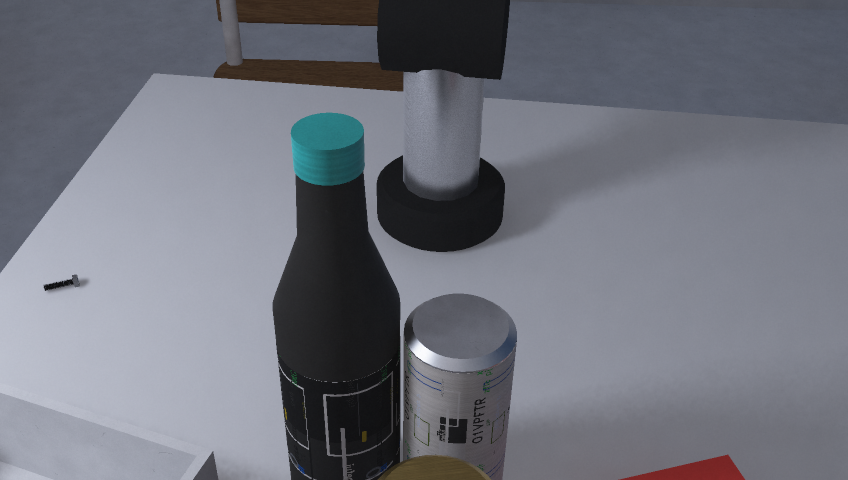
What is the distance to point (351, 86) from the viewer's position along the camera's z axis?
1.59 meters

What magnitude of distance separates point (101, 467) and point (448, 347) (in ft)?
0.68

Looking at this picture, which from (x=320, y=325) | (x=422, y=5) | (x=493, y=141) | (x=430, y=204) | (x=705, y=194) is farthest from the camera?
(x=493, y=141)

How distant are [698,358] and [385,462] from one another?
0.24m

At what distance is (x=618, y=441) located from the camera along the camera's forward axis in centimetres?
55.6

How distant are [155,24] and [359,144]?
2.67 m

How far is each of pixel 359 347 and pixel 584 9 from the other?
9.006ft

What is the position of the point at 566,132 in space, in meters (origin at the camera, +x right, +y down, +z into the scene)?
(0.128, -0.097, 0.841)

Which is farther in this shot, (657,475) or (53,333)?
(53,333)

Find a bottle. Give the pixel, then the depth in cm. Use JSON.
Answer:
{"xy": [336, 316], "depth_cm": 41.2}

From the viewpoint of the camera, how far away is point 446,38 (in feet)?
1.98

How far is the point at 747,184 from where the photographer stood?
77.8 cm

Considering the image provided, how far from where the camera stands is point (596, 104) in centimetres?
249.9

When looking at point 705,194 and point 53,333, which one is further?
point 705,194

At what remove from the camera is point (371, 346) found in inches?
16.72

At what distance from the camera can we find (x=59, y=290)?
657 mm

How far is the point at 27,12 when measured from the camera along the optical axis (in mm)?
2908

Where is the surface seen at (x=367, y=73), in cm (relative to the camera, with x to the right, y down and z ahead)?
(-9.9, -29.1, 163.0)
